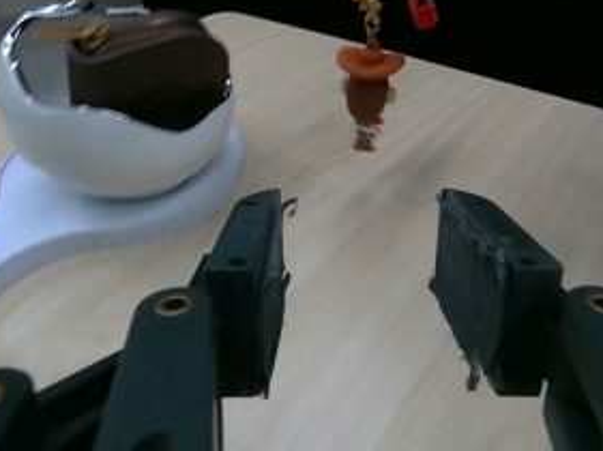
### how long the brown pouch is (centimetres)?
~8.4 cm

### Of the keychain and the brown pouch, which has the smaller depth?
the brown pouch

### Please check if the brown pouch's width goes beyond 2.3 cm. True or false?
true

